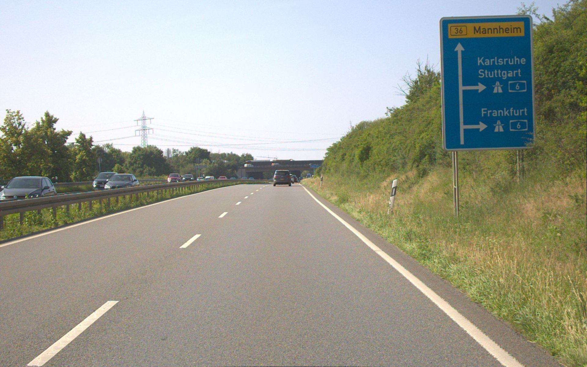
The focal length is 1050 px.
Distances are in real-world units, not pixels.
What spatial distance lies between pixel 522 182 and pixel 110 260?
14.2 metres

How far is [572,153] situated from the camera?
2519cm

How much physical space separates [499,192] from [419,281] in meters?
16.2

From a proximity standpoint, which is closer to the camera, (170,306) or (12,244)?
(170,306)

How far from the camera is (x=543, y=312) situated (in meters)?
10.0

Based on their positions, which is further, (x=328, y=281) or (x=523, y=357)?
(x=328, y=281)

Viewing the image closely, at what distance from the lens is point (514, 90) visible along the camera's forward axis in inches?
1115

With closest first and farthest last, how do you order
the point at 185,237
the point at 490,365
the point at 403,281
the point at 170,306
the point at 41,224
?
the point at 490,365
the point at 170,306
the point at 403,281
the point at 185,237
the point at 41,224

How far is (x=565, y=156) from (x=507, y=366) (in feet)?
51.2

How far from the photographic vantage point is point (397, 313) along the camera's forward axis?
1085 cm

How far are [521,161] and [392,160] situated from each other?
3254 centimetres

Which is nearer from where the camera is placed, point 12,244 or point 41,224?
point 12,244

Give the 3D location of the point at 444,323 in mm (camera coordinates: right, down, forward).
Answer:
(1494, 1395, 10230)

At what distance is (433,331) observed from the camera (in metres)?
9.73

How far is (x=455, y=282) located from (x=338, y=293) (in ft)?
6.17

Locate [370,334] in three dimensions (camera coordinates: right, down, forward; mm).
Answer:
(713, 1397, 9524)

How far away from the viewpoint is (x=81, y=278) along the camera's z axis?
47.6 feet

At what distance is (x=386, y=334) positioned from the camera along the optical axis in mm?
9646

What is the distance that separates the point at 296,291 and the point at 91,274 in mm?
3417

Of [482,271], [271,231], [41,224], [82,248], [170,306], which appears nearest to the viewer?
[170,306]

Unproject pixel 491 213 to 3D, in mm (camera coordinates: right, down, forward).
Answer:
(5024, 839, 26274)

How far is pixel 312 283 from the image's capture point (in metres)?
13.6

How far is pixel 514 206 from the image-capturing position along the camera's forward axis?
25.4 meters
